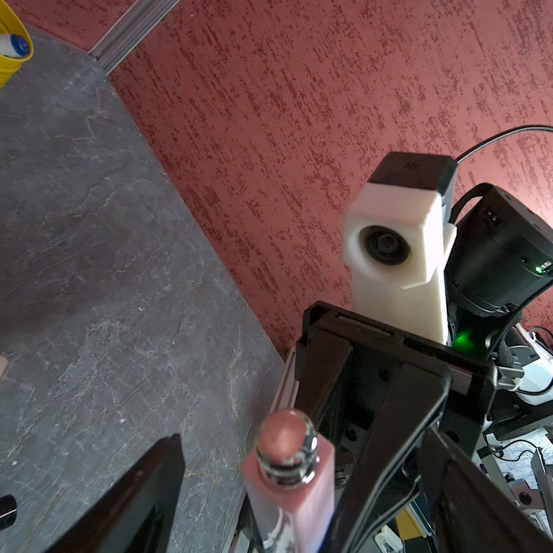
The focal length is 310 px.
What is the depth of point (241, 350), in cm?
59.5
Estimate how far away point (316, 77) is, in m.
0.63
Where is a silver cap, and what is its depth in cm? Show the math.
Pixel: (288, 434)
Opposite edges: (256, 451), (317, 446)
Span in pixels = sqrt((317 - 256)^2 + (451 - 446)^2) = 61 px
Real span: about 1.6 cm
Distance from the camera = focal length * real span / span in pixels = 310 * 1.6 / 61 = 8.1 cm
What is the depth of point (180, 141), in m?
0.70
